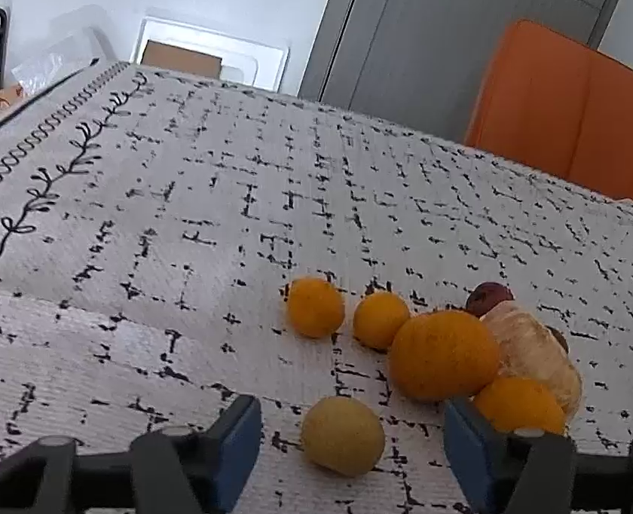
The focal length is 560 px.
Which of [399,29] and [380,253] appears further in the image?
[399,29]

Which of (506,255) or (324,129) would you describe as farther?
(324,129)

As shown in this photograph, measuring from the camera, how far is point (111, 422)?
0.550ft

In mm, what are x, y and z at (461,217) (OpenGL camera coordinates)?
(101, 28, -383)

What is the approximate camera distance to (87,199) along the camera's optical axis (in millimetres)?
270

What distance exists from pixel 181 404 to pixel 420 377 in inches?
3.49

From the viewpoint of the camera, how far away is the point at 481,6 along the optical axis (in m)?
1.578

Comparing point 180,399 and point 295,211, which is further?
point 295,211

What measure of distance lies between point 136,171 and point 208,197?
0.050m

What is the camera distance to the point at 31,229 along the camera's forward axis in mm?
235

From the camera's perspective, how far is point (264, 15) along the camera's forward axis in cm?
159.1

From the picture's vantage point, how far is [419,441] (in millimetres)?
202

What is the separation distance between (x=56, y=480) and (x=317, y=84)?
1723 mm

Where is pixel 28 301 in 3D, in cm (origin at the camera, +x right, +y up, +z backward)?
(-11.3, -1.7, -19.9)

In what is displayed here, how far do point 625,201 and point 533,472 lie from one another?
0.668 m

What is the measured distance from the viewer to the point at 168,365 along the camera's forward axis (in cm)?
19.7

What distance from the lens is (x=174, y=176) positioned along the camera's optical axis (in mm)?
322

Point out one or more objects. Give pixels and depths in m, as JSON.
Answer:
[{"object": "tabletop", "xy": [74, 255], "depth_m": 0.231}, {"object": "yellow-brown fruit", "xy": [343, 435], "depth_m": 0.172}]
